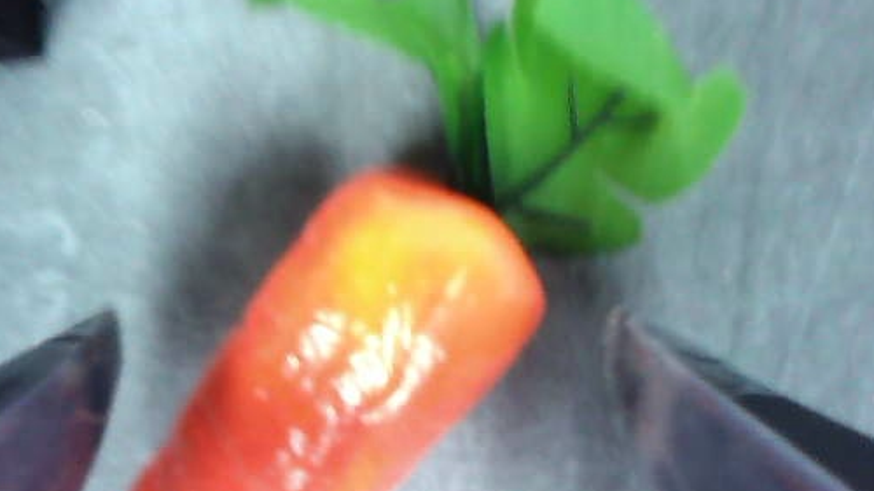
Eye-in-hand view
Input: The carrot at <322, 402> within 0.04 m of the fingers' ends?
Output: yes
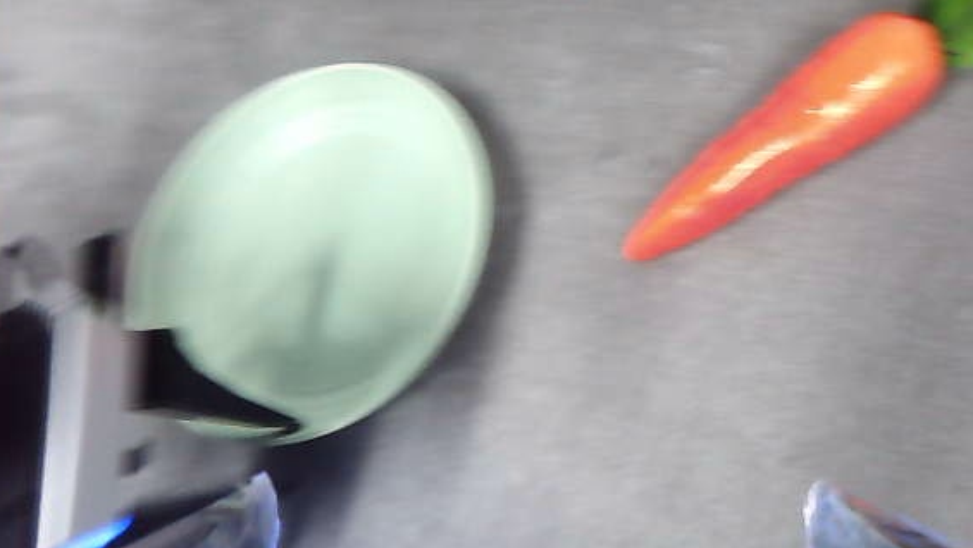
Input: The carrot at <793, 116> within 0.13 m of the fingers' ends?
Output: no
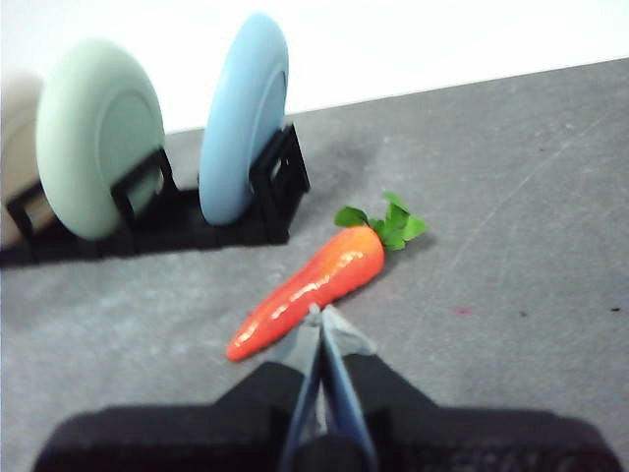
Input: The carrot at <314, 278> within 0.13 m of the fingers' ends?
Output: no
